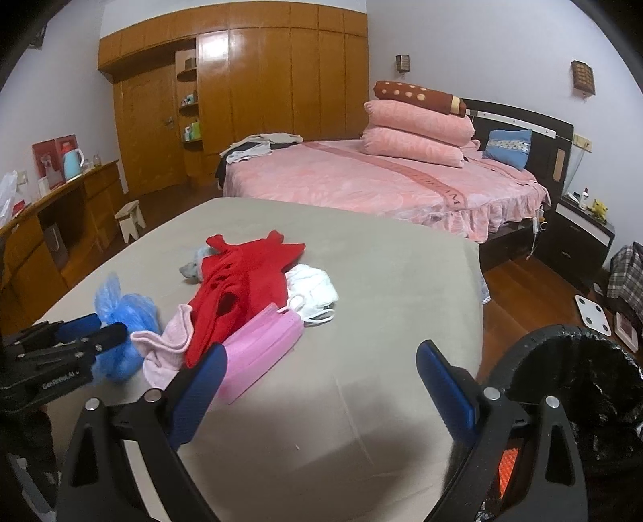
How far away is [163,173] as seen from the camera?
2789 millimetres

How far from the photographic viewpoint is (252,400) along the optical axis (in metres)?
0.161

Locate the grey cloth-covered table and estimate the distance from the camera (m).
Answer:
[382,281], 0.276 m

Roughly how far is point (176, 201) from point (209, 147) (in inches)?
31.20

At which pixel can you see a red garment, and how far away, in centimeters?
(241, 281), 19.0 centimeters

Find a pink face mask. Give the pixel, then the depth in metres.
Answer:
[261,345], 0.174 metres

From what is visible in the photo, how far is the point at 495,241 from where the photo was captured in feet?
3.141

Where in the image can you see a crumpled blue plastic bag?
(129, 317)

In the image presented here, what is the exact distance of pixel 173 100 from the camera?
2280 mm

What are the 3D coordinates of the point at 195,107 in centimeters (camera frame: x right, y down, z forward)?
(-158.9, -210.7, 228.2)

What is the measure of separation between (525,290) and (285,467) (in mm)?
1398

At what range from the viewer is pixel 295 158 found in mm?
1197

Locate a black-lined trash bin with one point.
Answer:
(583,361)

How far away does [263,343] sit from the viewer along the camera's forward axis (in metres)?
0.175

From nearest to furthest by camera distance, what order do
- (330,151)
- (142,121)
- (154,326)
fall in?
1. (154,326)
2. (330,151)
3. (142,121)

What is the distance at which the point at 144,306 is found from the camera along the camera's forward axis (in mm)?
194

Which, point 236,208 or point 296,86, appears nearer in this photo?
point 236,208

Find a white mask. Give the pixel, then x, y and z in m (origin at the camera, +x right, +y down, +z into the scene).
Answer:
(312, 289), at (-0.009, 0.013, 0.216)

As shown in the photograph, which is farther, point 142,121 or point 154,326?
point 142,121

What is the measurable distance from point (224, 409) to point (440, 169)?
1281mm

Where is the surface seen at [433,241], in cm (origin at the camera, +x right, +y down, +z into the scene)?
(17.4, -5.0, 35.4)

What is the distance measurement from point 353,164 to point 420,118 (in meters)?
0.503

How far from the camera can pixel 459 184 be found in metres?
0.877
